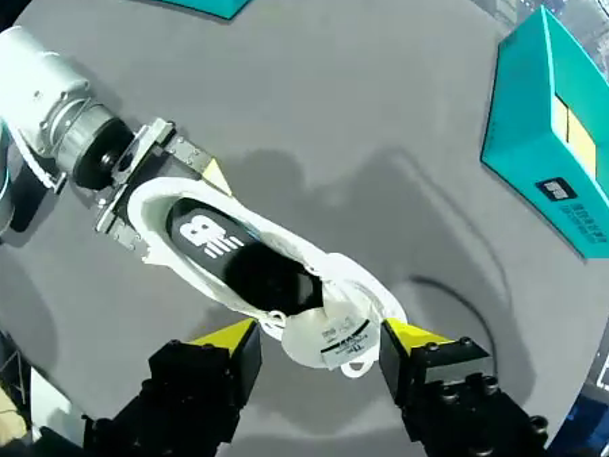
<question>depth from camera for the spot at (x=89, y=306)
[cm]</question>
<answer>28.1 cm</answer>
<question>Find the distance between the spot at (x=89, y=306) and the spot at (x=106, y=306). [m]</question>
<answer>0.029 m</answer>
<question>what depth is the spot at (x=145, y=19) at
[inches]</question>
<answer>11.9 in</answer>
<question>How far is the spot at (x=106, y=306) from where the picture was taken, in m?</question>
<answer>0.285 m</answer>
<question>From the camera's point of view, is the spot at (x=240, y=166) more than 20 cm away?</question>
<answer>yes</answer>
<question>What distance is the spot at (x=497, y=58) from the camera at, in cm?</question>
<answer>36.9 cm</answer>
